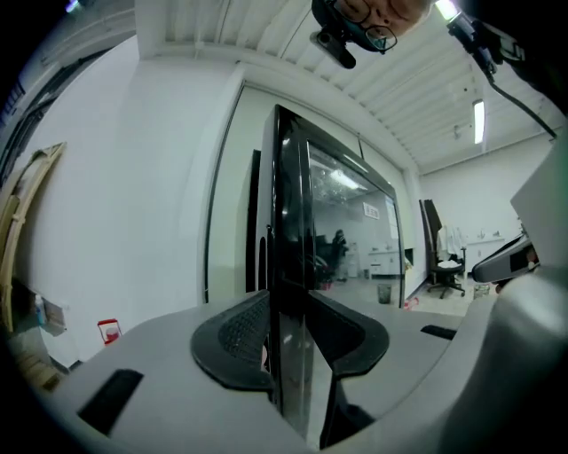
Please compute the straight-line distance between point 249,122 and point 352,127. Answer in meters.
Answer:
Approximately 1.738 metres
How far from the camera would you say point 191,284 is? Answer in meters.
Answer:
Approximately 0.543 metres
Which one is closer to the lens, point 287,212 or point 357,187, in this image?
Answer:
Point 287,212
the depth at point 378,159? Answer in meters.
Answer:
Approximately 2.085 metres
